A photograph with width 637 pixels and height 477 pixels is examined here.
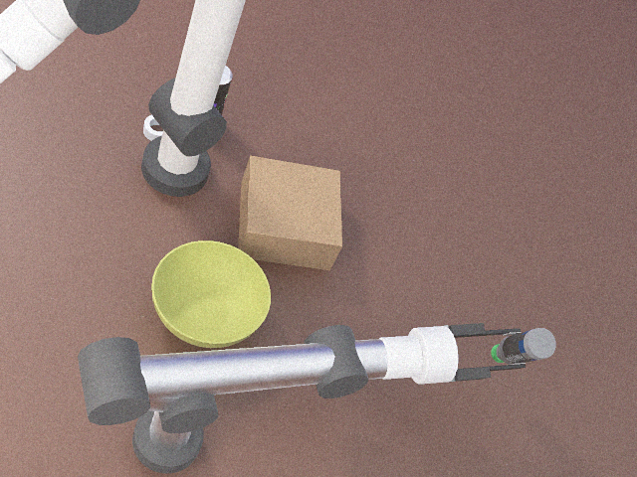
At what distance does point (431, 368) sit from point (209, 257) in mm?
405

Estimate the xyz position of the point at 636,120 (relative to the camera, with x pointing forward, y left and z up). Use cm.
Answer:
(205.5, -70.6, 26.2)

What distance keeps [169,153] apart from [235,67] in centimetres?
34.3

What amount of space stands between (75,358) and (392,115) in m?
0.82

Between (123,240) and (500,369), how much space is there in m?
0.64

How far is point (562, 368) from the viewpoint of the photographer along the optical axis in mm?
1611

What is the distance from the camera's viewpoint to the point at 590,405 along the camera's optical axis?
5.187 ft

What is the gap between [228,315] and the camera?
148.5 centimetres

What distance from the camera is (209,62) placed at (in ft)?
4.51

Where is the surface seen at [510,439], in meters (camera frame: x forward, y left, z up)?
(1.500, -0.311, -0.327)

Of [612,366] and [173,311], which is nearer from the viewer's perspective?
[173,311]

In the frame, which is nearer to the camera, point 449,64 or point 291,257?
point 291,257

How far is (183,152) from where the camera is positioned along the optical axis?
4.901ft

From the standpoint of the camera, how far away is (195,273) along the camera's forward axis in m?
1.50

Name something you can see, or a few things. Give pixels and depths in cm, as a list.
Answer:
- bottle (525,347): 137.3 cm
- box (291,214): 154.4 cm

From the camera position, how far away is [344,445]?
55.69 inches

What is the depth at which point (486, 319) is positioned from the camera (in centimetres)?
162.6
